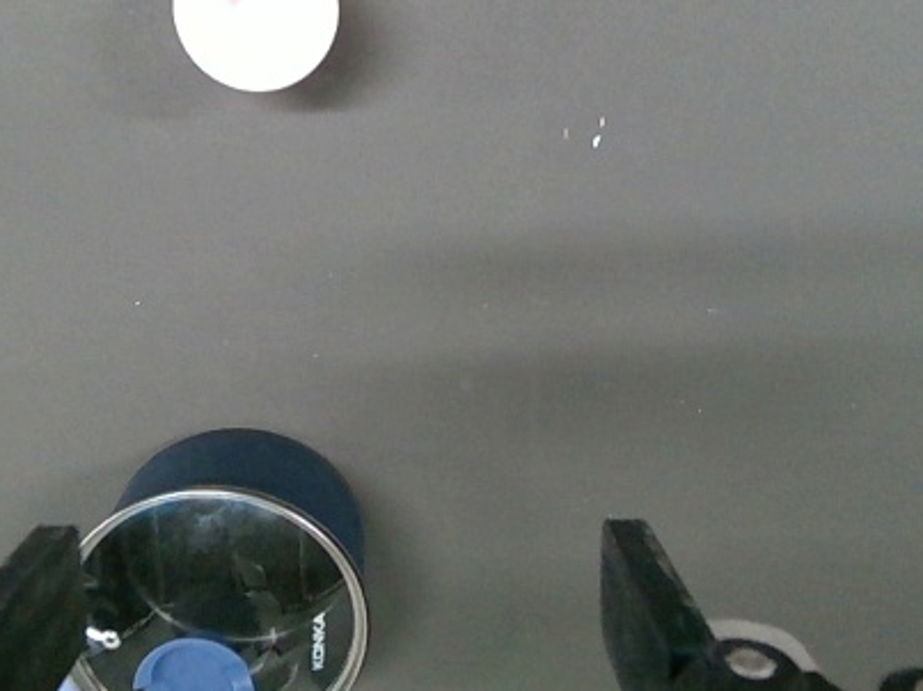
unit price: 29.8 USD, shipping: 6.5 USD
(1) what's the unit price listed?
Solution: The unit price is 29.8 USD.
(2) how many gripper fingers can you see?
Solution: There are two black gripper fingers in view.
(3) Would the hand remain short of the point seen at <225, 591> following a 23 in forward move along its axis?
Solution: Nope.
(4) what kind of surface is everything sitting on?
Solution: Plain grey flat surface
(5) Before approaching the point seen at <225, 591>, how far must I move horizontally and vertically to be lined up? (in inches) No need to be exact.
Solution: 4 in to the left and 6 in down.
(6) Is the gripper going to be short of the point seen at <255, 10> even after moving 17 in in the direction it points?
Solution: Nope.
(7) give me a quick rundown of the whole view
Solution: A grey surface with a dark blue, round item at the lower left, topped by a clear lid with a metal rim and a blue knob. A white round object is cut off by the top edge. Two black gripper fingers come in from the bottom, and the rest of the surface is mostly empty apart from a few small specks.
